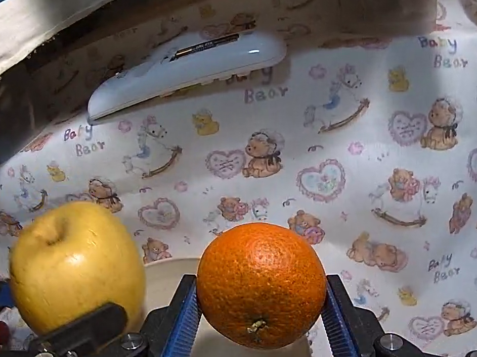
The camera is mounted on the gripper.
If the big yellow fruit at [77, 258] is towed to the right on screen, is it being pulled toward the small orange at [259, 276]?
Yes
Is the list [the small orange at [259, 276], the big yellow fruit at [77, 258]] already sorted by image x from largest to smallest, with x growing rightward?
Yes
